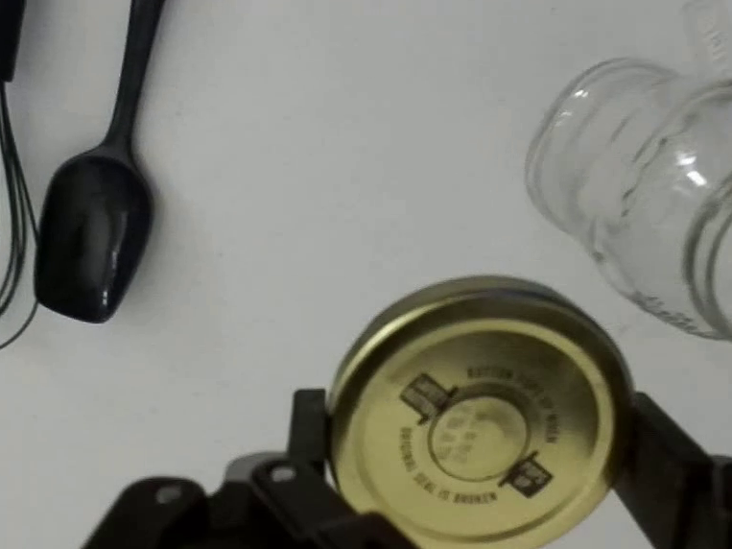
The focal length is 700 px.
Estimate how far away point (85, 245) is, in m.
0.354
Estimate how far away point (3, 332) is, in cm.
40.1
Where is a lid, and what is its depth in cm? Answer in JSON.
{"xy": [479, 404], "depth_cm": 14.3}
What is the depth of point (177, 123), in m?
0.352
